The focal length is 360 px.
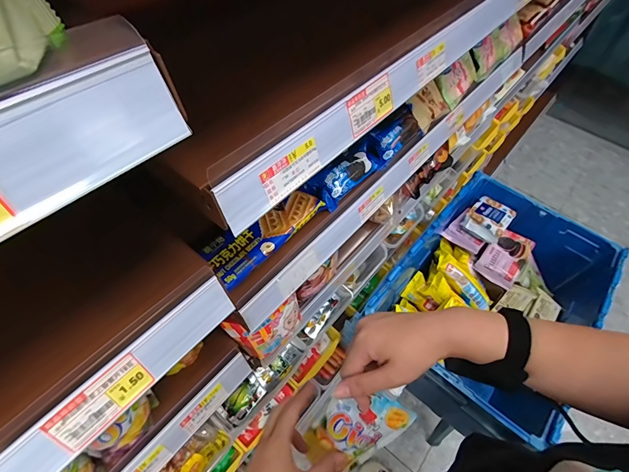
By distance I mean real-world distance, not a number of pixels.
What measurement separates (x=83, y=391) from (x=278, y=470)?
8.45 inches

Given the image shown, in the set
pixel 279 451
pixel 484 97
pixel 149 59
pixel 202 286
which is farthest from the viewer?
pixel 484 97

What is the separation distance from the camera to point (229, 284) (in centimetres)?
40.2

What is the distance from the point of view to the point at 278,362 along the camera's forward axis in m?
0.658

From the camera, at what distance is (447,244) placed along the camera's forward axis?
40.39 inches

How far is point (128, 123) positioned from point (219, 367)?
38.6 centimetres

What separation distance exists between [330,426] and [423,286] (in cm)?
63.3

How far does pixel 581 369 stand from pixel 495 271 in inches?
27.05

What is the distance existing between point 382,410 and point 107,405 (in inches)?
10.62

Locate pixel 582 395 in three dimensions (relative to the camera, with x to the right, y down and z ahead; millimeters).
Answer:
(250, 149, 338)

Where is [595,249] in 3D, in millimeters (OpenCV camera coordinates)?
(742, 35, 956)

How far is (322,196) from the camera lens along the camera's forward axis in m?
0.509

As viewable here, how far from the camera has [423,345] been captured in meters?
0.370

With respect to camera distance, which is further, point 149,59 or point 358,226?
point 358,226

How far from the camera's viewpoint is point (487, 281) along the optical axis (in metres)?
0.993

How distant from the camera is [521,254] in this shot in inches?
39.01

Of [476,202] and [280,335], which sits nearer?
[280,335]

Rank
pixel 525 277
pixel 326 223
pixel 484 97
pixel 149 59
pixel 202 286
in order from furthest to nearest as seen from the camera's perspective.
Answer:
pixel 525 277 > pixel 484 97 > pixel 326 223 > pixel 202 286 > pixel 149 59

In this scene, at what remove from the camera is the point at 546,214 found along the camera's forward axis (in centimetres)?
98.0

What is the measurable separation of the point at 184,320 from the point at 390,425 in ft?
0.837

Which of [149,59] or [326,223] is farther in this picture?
[326,223]

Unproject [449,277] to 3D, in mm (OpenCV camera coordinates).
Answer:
(359, 111, 964)

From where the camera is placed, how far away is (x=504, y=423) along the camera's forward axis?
666 mm
